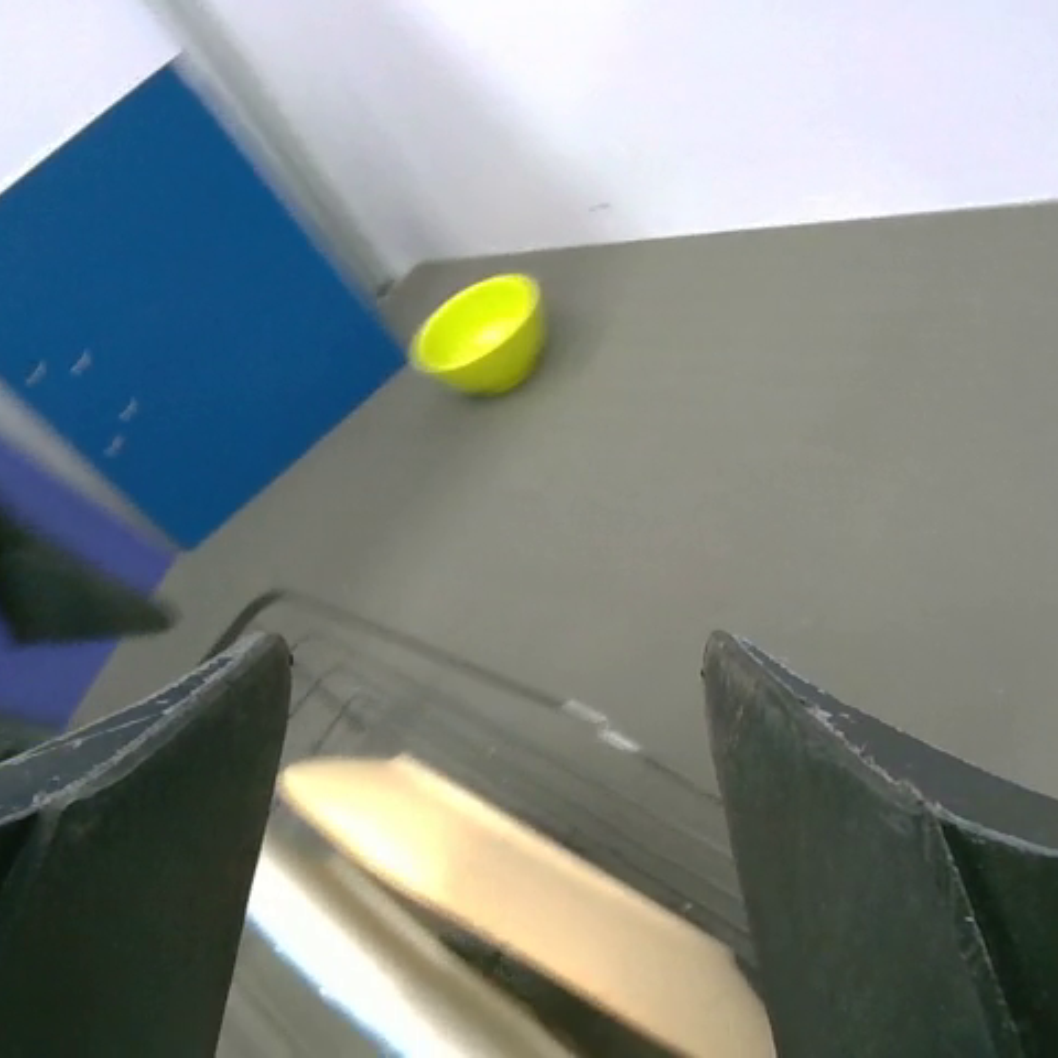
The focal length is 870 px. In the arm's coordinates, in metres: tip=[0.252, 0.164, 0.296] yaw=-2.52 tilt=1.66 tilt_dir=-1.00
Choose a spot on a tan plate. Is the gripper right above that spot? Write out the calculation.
Tan plate: pixel (437, 843)
Going straight down, the gripper lands: below the picture
Error right in the picture ≈ -0.064 m
Error up in the picture ≈ 0.020 m
Picture right, in the arm's axes = (cos(yaw), sin(yaw)) = (cos(-2.52), sin(-2.52)) = (-0.813, -0.582)
Picture up, in the arm's axes = (-sin(yaw), cos(yaw)) = (0.582, -0.813)
Move = error right × picture right + error up × picture up = -0.064 × (-0.813, -0.582) + 0.020 × (0.582, -0.813) = (0.064, 0.021) m
Target = tip + move = (0.252, 0.164) + (0.064, 0.021) = (0.316, 0.185) m
Distance to move = √(0.064² + 0.021²) = 0.067 m
Lined up (within 0.02 m)? 0.067 ≥ 0.02, so no
